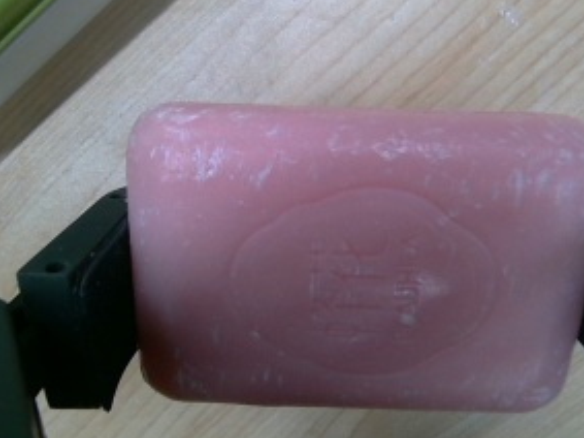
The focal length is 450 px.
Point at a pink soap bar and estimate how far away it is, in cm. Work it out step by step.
Position in the image: (364, 242)
Edge pixels: (361, 405), (369, 111)
Span in pixels = √((369 - 361)² + (405 - 111)²) = 294 px
Physical span ≈ 5.0 cm
Depth = focal length · physical span / span in pixels = 450 · 5.0 / 294 = 7.7 cm
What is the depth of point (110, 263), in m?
0.074
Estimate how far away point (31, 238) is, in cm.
14.0
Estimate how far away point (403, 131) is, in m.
0.067
